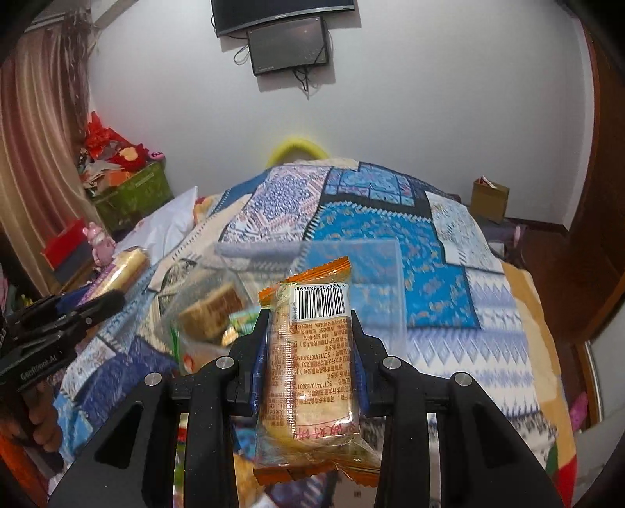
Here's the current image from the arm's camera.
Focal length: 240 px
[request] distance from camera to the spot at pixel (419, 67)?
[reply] 32.3 in.
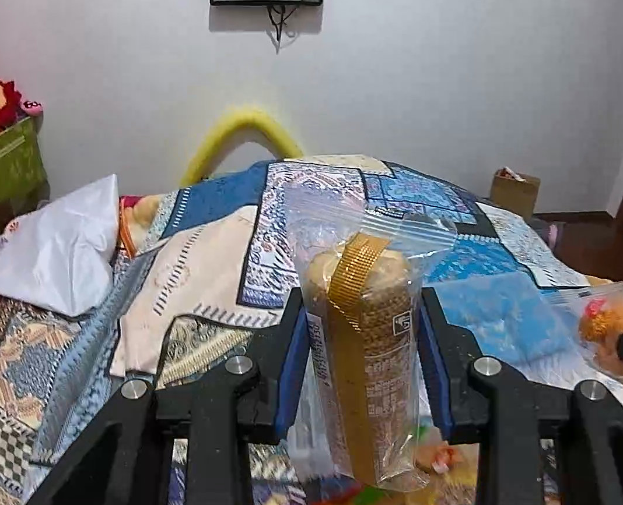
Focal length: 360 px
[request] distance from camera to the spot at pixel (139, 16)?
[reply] 39.5 in.
